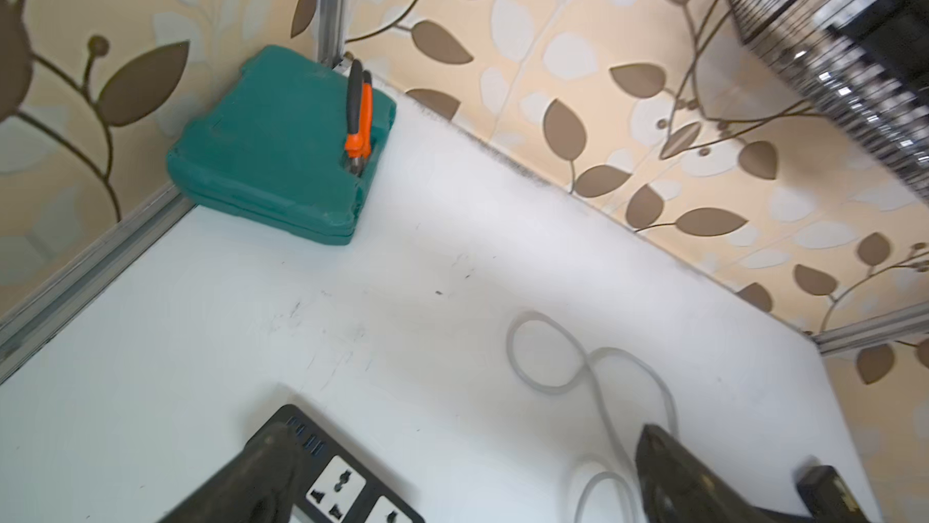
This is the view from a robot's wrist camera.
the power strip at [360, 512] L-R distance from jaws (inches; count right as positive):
-3
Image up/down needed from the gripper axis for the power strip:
down
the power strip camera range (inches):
11
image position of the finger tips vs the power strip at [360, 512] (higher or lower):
higher
